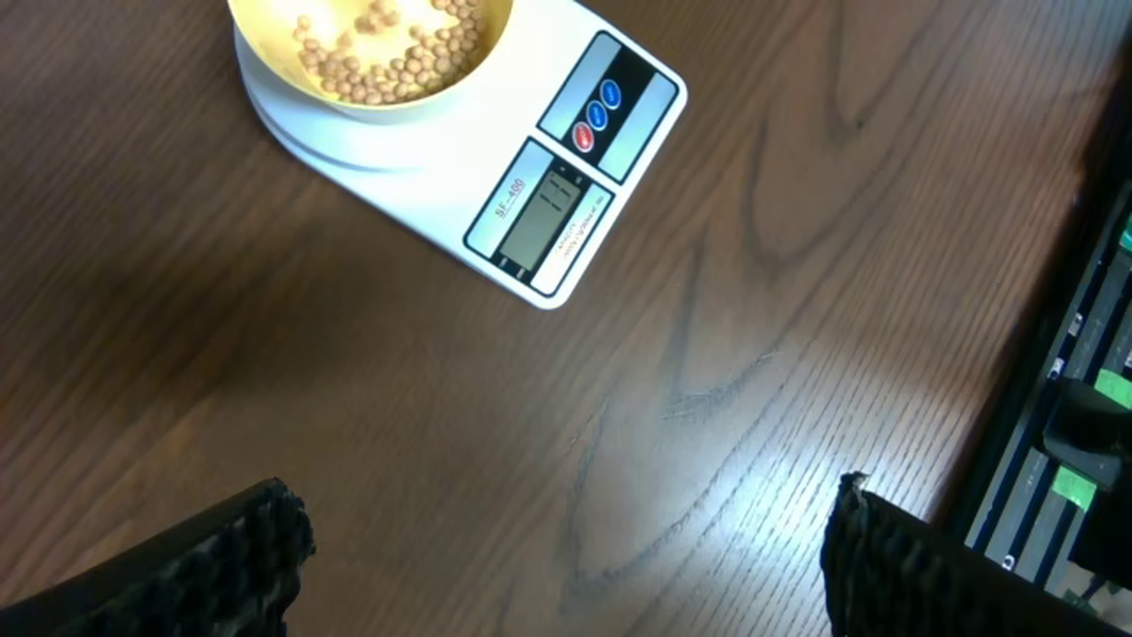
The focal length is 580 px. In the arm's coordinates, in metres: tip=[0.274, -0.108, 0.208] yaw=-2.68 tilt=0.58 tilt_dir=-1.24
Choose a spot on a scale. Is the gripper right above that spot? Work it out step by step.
Scale: at (504, 174)
Spot straight below the gripper: (532, 430)
Offset right in the image ≈ -0.018 m
Offset up in the image ≈ 0.132 m
Image right, in the arm's axes = (cos(yaw), sin(yaw)) = (cos(-2.68), sin(-2.68)) = (-0.895, -0.445)
Image up, in the arm's axes = (-sin(yaw), cos(yaw)) = (0.445, -0.895)
Move = offset right * image right + offset up * image up = -0.018 * (-0.895, -0.445) + 0.132 * (0.445, -0.895) = (0.075, -0.110) m
New position = tip + move = (0.274, -0.108) + (0.075, -0.110) = (0.349, -0.218) m
Length of the move = sqrt(0.075^2 + (-0.110)^2) = 0.133 m
Lined up (within 0.02 m)? 0.133 >= 0.02, so no
